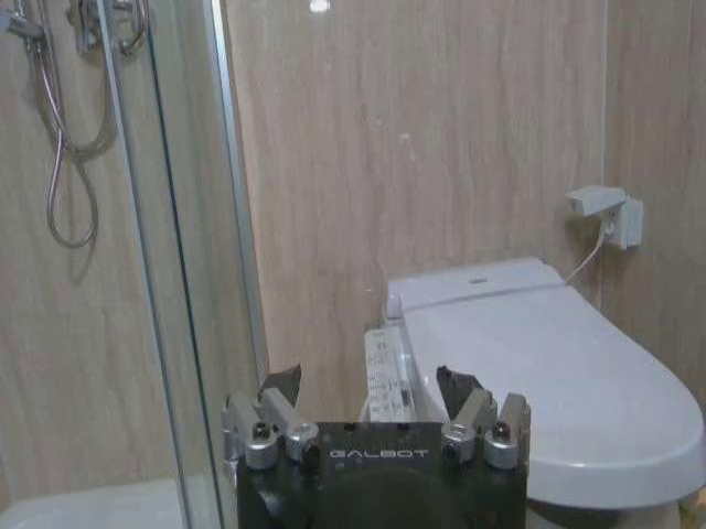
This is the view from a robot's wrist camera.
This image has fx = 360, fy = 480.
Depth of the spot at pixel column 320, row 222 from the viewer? approximately 107.0 centimetres
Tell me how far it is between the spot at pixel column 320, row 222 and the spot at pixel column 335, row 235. approximately 5.5 centimetres
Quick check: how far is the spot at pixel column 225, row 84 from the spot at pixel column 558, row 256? approximately 105.5 centimetres
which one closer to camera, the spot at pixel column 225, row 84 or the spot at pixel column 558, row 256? the spot at pixel column 225, row 84
